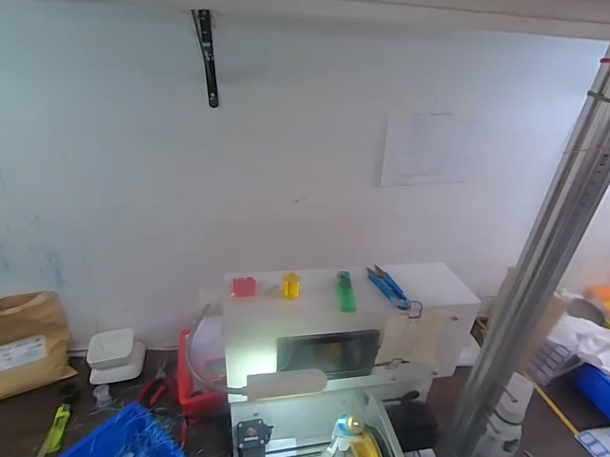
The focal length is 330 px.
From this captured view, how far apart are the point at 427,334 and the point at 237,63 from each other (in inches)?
21.01

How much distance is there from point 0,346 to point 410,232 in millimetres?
867

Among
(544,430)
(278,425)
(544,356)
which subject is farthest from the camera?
(544,356)

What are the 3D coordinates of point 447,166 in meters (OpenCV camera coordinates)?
(0.306, -0.133, 0.713)

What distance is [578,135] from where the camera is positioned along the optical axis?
10.94 inches

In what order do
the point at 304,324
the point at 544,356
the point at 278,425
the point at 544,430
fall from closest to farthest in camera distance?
the point at 304,324, the point at 278,425, the point at 544,430, the point at 544,356

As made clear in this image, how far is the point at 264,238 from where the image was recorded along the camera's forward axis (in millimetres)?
726

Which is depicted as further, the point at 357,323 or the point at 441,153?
the point at 441,153

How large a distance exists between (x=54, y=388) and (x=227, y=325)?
19.59 inches

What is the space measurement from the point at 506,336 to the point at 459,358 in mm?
156

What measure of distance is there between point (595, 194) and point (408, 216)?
481 millimetres

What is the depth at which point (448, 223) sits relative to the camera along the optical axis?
2.485ft

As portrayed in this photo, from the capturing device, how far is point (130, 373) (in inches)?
27.37

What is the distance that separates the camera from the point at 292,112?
2.216 feet

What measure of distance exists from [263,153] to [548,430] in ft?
2.544

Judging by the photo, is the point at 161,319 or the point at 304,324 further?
the point at 161,319

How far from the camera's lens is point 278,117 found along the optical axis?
665mm

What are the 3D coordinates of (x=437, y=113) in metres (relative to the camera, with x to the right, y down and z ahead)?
(0.262, -0.227, 0.656)

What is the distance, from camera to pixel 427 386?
0.597m

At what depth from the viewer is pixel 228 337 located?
0.419m

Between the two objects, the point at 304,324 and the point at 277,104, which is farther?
the point at 277,104

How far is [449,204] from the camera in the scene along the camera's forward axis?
2.446 ft

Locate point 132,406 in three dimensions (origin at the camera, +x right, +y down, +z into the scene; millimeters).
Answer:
(-292, 301, 563)
